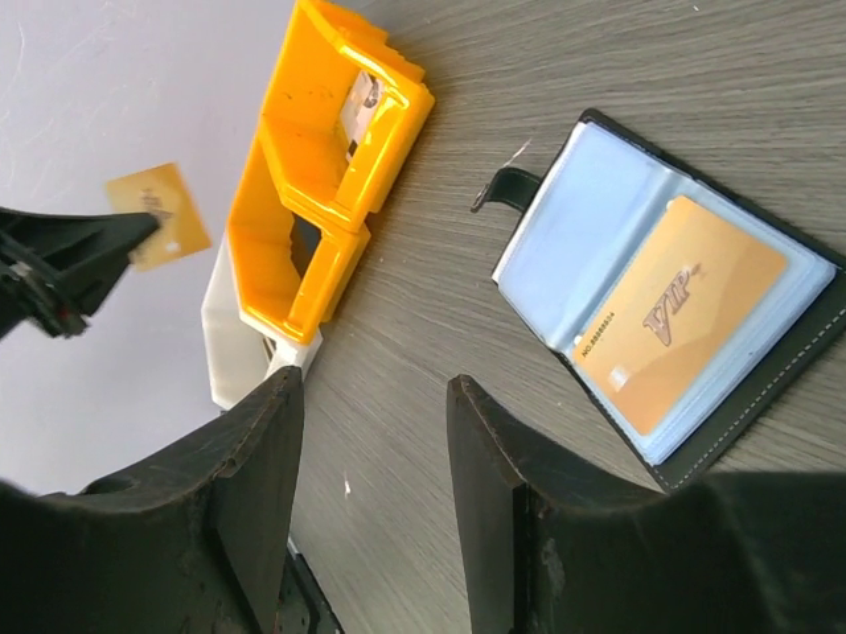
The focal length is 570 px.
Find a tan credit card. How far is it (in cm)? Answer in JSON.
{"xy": [702, 271], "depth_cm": 21.6}
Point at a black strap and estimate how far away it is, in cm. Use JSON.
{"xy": [512, 188], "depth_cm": 31.5}
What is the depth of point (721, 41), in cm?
22.9
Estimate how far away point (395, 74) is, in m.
0.383
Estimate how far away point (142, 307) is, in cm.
74.2
